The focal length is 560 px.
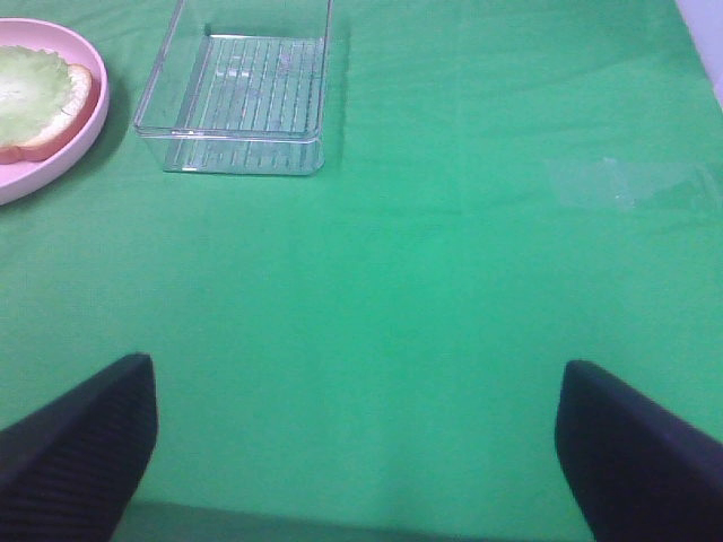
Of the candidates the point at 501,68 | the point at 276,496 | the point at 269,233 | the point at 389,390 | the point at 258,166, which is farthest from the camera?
the point at 501,68

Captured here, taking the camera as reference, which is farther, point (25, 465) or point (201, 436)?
point (201, 436)

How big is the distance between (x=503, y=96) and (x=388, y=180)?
0.137 metres

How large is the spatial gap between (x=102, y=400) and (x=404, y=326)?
10.81 inches

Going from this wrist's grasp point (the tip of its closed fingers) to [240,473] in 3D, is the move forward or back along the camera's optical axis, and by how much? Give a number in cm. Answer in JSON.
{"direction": "forward", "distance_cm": 18.8}

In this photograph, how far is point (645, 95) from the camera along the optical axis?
18.93 inches

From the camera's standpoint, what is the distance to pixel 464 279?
37.8 cm

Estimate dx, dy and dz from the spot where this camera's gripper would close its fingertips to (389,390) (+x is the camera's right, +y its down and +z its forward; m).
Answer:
(0.016, 0.051, 0.214)

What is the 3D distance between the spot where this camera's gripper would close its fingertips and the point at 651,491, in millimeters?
55

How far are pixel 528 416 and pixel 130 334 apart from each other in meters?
0.245

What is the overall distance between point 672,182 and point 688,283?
3.56 inches

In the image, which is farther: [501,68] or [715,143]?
[501,68]

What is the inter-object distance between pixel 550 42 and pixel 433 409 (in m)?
0.369

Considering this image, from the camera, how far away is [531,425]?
1.061 ft

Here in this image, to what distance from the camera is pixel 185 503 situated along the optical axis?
11.82 inches

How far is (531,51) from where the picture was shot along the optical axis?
516 mm

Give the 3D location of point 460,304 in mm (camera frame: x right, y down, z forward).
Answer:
(64, 35, 367)

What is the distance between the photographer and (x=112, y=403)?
9.7 centimetres

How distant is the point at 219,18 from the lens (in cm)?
54.3

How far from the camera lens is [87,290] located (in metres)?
0.373

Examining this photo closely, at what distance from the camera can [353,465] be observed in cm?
31.1

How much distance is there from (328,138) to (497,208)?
0.476 ft

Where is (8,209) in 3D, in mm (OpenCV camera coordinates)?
(-254, -30, 411)

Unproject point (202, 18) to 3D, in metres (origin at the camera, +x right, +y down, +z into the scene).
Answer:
(-0.151, -0.221, 0.542)

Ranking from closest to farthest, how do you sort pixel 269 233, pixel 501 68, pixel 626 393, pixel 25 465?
1. pixel 25 465
2. pixel 626 393
3. pixel 269 233
4. pixel 501 68

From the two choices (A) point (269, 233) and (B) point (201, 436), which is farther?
(A) point (269, 233)

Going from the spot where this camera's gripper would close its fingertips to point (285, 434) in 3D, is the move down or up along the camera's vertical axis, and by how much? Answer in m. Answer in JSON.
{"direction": "down", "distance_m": 0.072}
